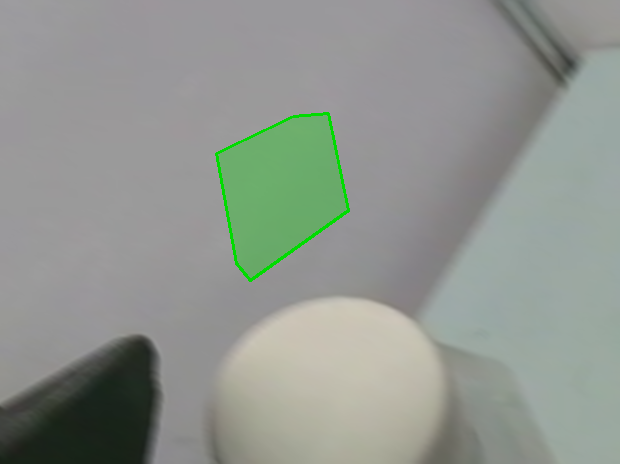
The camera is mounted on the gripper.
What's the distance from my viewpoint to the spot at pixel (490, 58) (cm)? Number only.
103.7
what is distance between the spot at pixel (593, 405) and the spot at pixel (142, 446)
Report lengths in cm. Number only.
62.5
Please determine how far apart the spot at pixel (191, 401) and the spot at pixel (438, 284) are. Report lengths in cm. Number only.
31.6
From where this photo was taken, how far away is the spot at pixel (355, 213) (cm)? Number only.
97.2
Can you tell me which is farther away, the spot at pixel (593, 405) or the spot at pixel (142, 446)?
spot at pixel (593, 405)
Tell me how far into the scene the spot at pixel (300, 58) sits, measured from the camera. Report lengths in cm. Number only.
92.1
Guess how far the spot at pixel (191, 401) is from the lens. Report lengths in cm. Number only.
90.2
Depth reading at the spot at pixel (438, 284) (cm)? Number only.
103.3
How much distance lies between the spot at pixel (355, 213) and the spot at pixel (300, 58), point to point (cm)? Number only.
17.5
